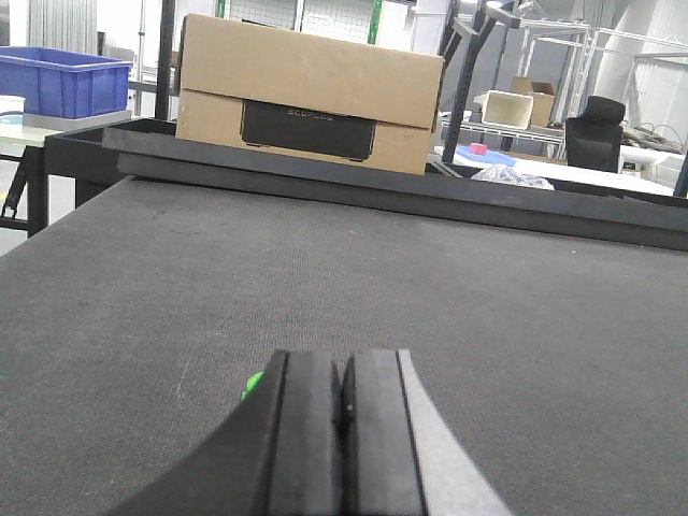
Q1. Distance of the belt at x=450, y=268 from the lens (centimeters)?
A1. 73.5 centimeters.

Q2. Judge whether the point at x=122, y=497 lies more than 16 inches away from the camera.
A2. No.

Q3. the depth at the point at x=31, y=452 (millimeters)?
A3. 304 millimeters.

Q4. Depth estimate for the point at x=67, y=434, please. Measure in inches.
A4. 12.7 inches.

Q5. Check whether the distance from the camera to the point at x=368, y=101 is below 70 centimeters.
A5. No.

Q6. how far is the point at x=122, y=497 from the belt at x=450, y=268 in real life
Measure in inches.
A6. 21.2 inches.

